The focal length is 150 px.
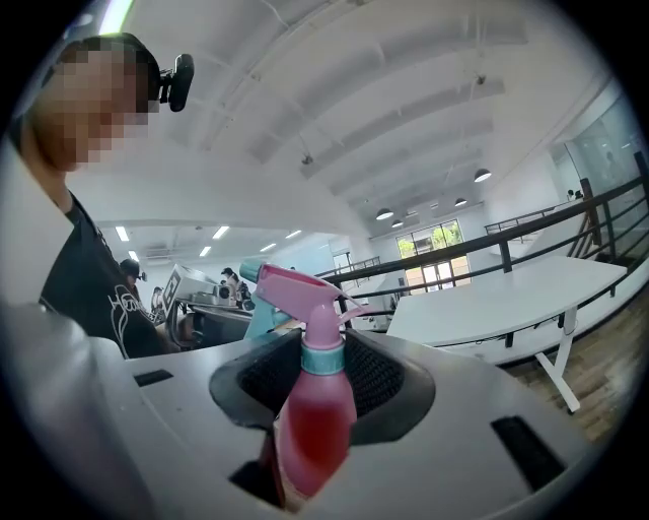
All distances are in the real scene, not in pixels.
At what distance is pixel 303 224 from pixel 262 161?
193.9 centimetres

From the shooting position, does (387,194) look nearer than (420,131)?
No

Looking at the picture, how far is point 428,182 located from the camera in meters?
5.516

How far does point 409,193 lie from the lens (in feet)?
20.722

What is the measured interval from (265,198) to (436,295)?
3.535 metres

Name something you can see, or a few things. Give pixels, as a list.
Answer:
- bottle (310, 432)

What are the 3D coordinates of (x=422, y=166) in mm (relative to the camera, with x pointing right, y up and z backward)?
(3557, 3349, -4568)

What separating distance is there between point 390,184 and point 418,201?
219.4 cm

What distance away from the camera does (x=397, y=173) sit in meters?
4.957

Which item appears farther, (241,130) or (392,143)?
(392,143)

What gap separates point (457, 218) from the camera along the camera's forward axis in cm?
646.7

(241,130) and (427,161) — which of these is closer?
(241,130)

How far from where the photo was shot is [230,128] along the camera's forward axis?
77.97 inches

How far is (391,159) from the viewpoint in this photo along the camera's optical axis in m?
4.330

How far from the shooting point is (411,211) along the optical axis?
7026mm

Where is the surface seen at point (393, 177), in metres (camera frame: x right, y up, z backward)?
(2.632, 3.072, -5.185)

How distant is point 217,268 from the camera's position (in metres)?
6.912

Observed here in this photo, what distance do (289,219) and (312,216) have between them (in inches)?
39.13
